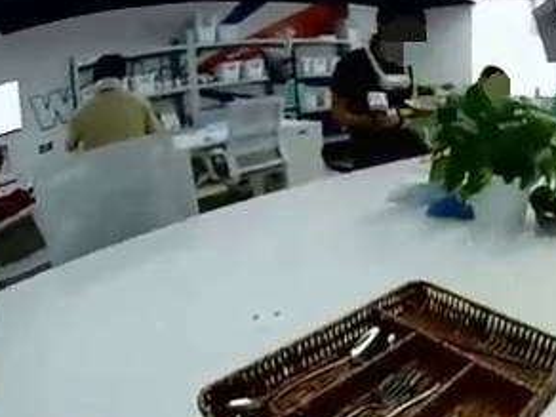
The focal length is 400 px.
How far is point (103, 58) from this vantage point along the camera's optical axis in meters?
2.130

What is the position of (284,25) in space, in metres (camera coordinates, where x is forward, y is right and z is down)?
(5.459, 0.004, -2.661)

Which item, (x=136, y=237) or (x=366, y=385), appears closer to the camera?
(x=366, y=385)

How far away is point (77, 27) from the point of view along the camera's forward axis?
4.360 m

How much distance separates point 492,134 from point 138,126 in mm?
1951

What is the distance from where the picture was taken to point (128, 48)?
4.749 meters

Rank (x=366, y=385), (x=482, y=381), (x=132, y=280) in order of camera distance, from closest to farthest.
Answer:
(x=482, y=381), (x=366, y=385), (x=132, y=280)

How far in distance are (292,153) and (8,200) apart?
204.7 cm

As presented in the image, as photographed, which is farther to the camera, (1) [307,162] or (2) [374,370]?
(1) [307,162]

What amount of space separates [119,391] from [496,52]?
6.143 metres

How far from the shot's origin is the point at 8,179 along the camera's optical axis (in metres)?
2.319

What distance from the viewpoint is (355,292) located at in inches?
24.70

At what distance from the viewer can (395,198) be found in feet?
3.496

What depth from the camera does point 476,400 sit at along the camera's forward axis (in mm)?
354

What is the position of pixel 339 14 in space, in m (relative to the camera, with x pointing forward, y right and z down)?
(5.726, 0.828, -3.047)

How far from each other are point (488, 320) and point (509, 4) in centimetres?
599.5

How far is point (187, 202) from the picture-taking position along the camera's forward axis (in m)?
1.167
